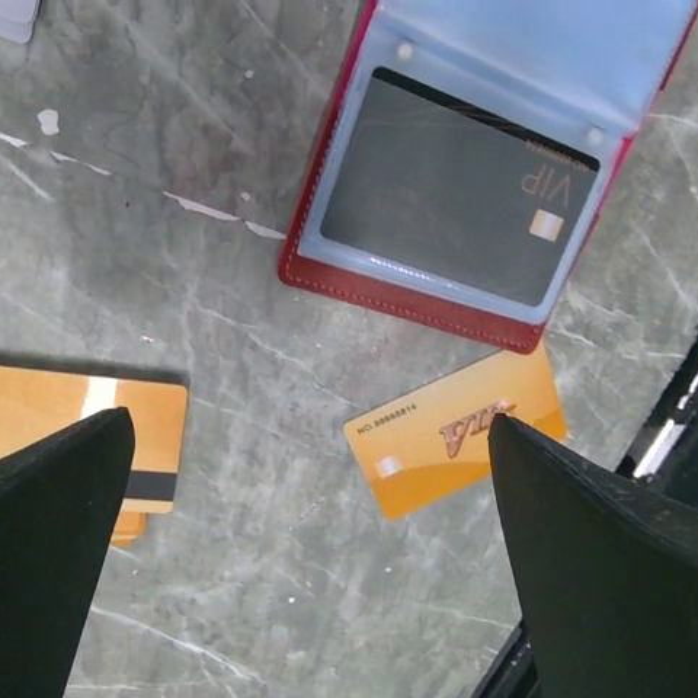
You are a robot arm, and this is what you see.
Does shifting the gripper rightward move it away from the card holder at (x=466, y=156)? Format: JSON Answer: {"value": false}
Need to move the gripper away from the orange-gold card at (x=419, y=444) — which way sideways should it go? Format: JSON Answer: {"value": "left"}
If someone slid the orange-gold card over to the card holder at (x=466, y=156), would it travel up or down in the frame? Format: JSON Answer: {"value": "up"}
